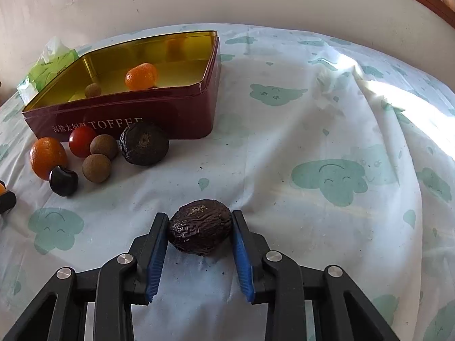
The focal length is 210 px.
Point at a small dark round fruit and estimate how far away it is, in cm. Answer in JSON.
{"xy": [144, 144], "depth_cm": 15.4}
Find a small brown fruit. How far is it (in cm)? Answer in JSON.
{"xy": [97, 165], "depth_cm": 15.2}
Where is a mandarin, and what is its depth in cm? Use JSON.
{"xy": [48, 154], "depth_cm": 15.1}
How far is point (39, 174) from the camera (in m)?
0.151
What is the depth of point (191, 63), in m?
0.288
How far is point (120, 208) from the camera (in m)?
0.143
